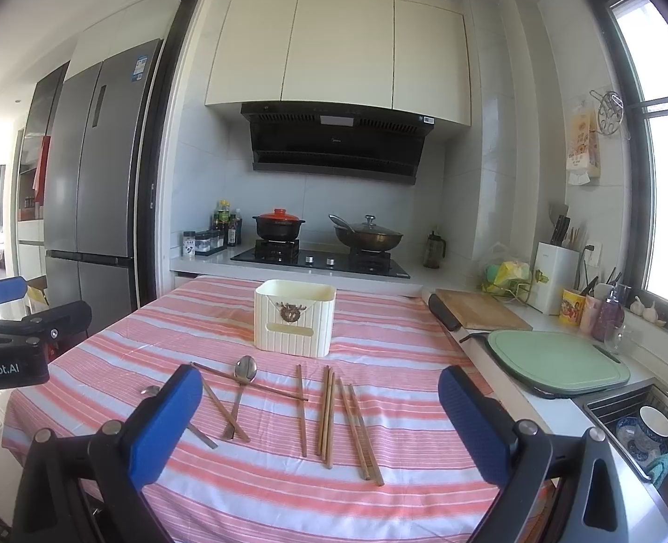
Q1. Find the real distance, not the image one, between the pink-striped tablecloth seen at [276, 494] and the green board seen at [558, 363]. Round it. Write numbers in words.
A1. fifty-seven centimetres

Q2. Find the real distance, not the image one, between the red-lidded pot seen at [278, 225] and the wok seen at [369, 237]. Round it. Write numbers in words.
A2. forty centimetres

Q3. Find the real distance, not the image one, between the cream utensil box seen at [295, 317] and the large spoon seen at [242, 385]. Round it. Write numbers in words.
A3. seventeen centimetres

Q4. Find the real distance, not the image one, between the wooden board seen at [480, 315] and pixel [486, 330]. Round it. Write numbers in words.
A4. eight centimetres

